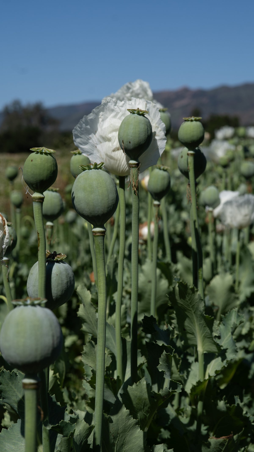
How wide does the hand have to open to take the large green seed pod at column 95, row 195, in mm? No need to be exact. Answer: 43 mm.
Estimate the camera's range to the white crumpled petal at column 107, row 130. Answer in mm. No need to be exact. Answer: 682 mm.
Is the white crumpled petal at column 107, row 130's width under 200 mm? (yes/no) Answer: Yes.
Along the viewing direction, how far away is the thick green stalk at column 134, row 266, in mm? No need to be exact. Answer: 679 mm.
